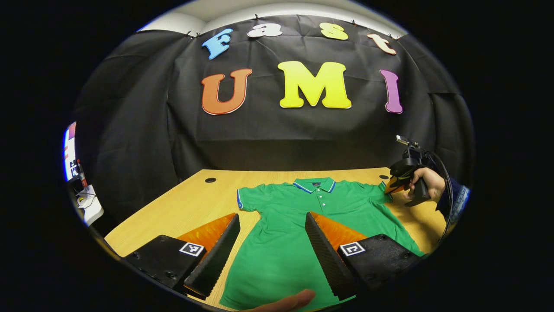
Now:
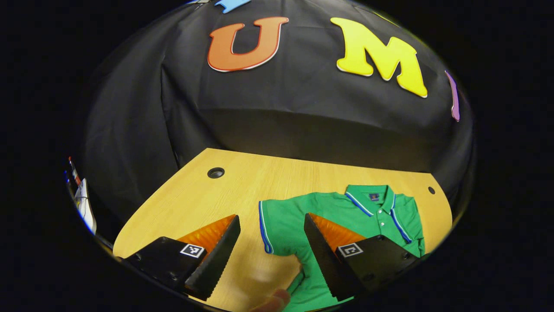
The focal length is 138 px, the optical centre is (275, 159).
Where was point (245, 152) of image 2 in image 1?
[229, 169]
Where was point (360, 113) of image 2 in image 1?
[298, 133]
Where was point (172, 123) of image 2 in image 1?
[175, 150]
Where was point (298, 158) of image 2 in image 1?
[264, 169]
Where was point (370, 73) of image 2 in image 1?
[301, 104]
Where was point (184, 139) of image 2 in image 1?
[184, 164]
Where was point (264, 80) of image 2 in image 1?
[237, 121]
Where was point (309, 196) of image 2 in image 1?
[268, 185]
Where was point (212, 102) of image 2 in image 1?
[206, 135]
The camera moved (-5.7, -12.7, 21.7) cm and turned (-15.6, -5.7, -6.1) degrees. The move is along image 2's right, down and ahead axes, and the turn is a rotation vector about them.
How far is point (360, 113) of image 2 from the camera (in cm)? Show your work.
In image 1: (298, 133)
Lens distortion: too large to triangulate
Estimated depth: about 31.4 cm
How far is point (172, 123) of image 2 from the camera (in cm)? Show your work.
In image 1: (175, 150)
Lens distortion: too large to triangulate
Estimated depth: about 47.6 cm
